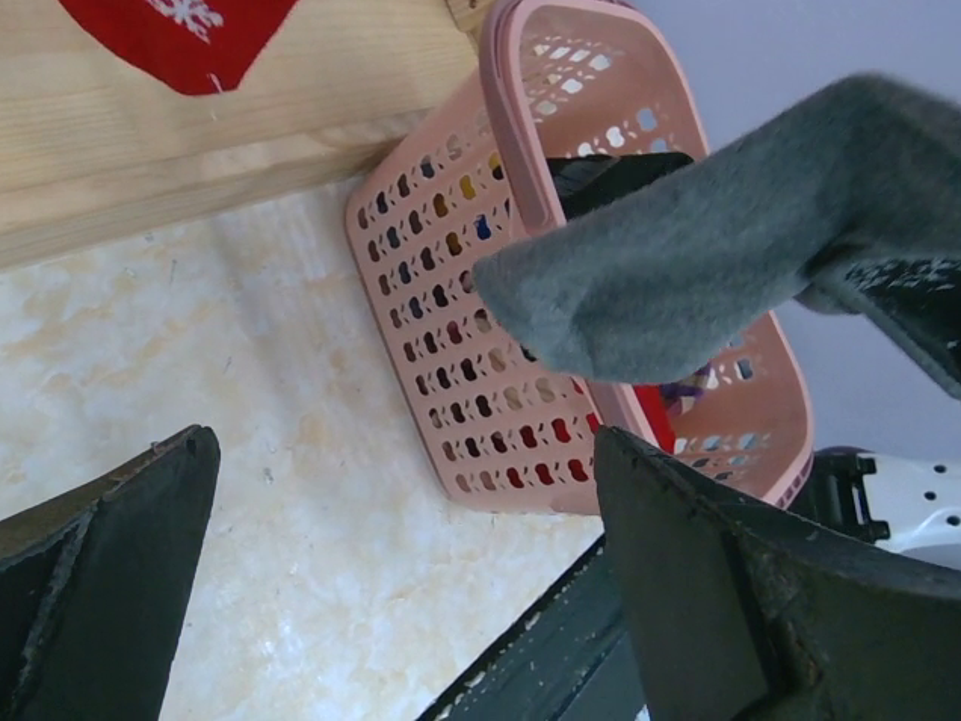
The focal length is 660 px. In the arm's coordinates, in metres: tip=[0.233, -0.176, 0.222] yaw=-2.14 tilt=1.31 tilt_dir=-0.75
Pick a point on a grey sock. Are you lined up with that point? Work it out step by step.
Grey sock: pixel (644, 268)
Going straight down, the gripper lands at: (147, 533)
Error right in the picture ≈ 0.050 m
Error up in the picture ≈ 0.046 m
Picture right, in the arm's axes = (cos(yaw), sin(yaw)) = (cos(-2.14), sin(-2.14)) = (-0.539, -0.842)
Picture up, in the arm's axes = (-sin(yaw), cos(yaw)) = (0.842, -0.539)
Move = error right × picture right + error up × picture up = 0.050 × (-0.539, -0.842) + 0.046 × (0.842, -0.539) = (0.012, -0.067) m
Goal = tip + move = (0.233, -0.176) + (0.012, -0.067) = (0.245, -0.243) m
Length of the move = √(0.012² + (-0.067)²) = 0.068 m
Lined up (within 0.02 m)? 0.068 ≥ 0.02, so no
